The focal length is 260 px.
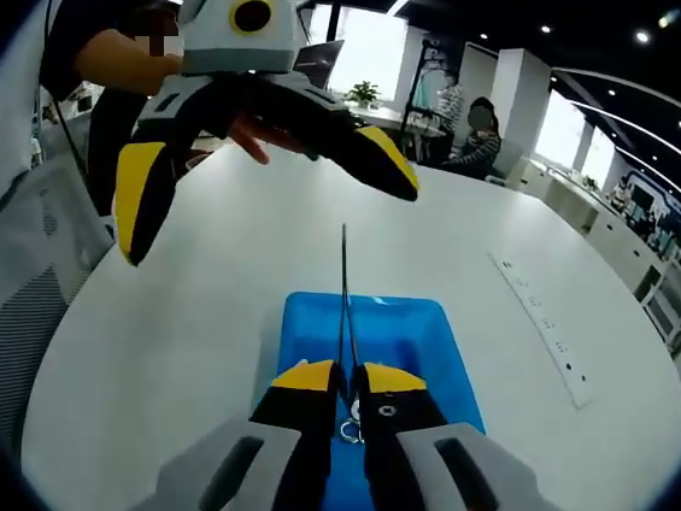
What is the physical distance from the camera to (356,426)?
0.151 meters

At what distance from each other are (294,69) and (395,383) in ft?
3.677

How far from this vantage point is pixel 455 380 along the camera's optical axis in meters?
0.148

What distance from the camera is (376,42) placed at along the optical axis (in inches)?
120.07

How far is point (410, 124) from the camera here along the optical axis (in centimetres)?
186.4

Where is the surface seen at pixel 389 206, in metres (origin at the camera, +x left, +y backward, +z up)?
(-0.089, -0.448, 0.088)

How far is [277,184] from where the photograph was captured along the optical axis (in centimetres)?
45.4

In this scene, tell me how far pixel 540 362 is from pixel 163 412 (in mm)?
366

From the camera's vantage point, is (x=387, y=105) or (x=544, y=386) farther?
(x=387, y=105)

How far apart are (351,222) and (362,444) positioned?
30.1cm

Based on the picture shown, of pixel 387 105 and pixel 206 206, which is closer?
pixel 206 206

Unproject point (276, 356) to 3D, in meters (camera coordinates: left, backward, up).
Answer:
(0.052, -0.192, -0.082)

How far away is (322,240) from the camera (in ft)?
1.089

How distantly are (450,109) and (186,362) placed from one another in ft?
7.825

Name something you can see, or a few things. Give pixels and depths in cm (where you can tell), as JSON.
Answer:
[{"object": "blue container", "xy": [416, 329], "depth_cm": 20.4}, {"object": "tweezers", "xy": [344, 304]}]

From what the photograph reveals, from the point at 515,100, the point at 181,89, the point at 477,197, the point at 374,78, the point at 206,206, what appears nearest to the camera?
the point at 181,89

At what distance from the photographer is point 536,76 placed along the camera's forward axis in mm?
2330

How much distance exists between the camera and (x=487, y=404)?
16.9cm
